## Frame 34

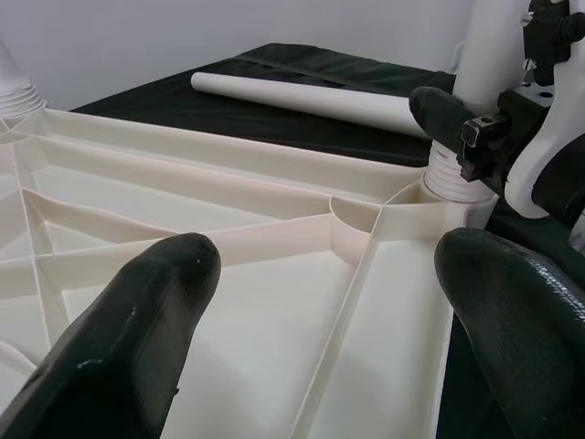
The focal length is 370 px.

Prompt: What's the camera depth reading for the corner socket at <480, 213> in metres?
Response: 0.229

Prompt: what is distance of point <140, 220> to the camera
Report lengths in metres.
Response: 0.268

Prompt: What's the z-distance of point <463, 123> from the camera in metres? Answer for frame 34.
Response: 0.186

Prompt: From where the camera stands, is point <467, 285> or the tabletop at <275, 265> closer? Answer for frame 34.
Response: point <467, 285>

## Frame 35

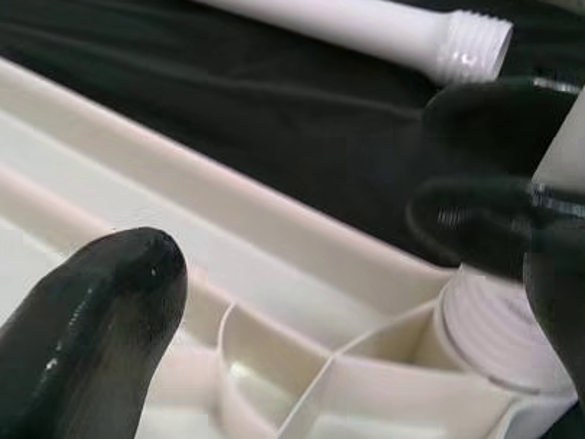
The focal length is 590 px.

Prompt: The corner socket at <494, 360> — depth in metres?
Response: 0.173

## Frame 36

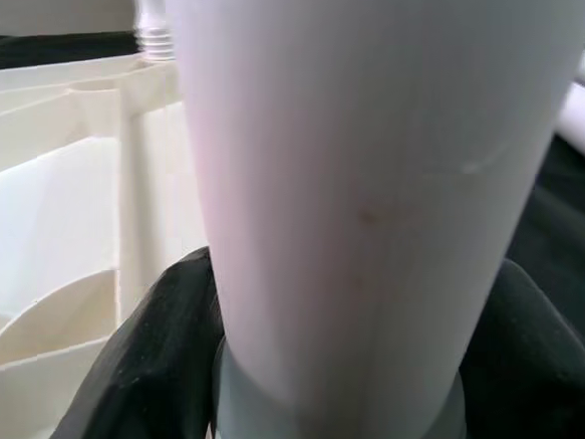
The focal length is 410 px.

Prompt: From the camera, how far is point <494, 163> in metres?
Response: 0.050

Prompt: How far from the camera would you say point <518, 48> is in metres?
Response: 0.043

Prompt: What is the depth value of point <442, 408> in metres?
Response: 0.061

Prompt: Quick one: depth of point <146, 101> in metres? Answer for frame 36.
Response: 0.282

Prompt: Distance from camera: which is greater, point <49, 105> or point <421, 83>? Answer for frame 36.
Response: point <49, 105>

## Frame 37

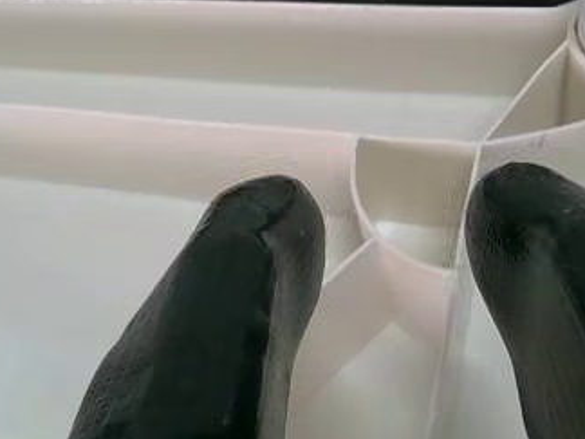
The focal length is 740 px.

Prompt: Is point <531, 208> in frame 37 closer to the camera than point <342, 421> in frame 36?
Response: no

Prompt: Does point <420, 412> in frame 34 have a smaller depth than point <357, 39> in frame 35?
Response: yes

